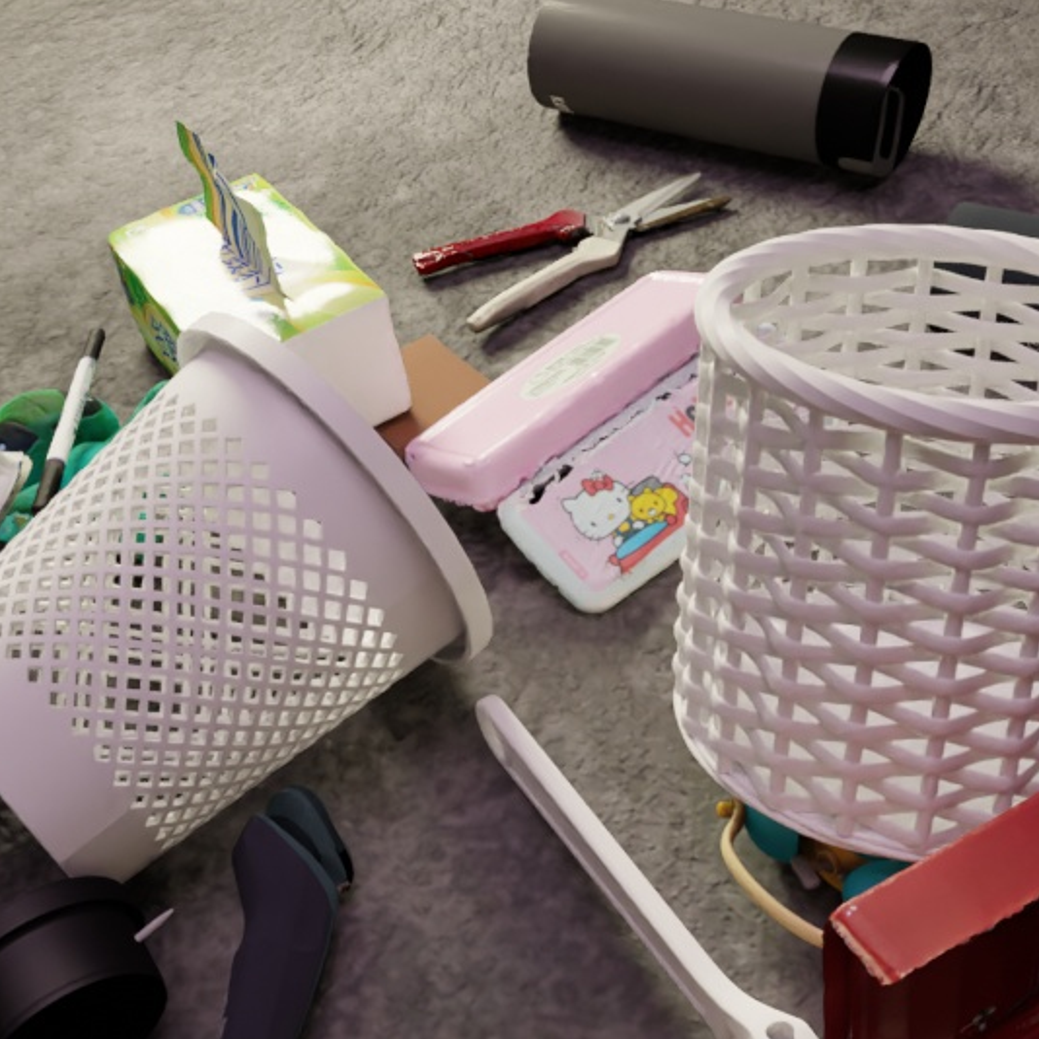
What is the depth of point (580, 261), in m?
1.067
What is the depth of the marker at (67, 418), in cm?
92.4
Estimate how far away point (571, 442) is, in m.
0.881
